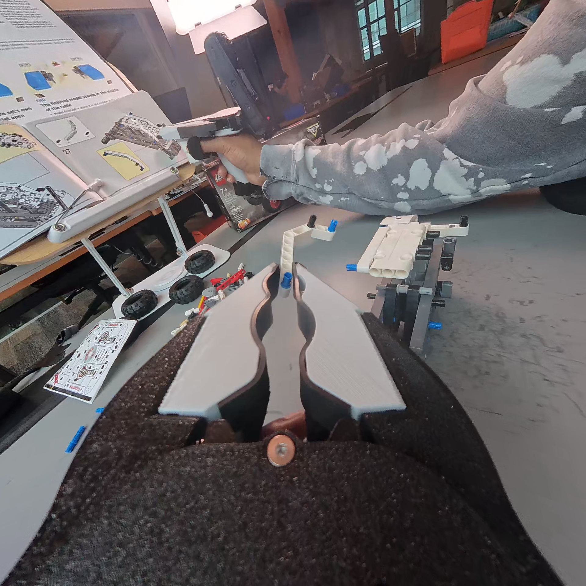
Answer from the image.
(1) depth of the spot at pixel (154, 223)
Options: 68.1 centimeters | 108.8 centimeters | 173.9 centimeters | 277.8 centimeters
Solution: 173.9 centimeters
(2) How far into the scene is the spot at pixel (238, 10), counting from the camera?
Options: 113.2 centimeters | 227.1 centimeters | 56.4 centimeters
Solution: 56.4 centimeters
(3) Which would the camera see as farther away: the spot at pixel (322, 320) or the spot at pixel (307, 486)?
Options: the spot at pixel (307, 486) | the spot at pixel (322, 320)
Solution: the spot at pixel (322, 320)
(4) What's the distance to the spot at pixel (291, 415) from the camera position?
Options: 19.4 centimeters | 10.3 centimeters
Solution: 19.4 centimeters
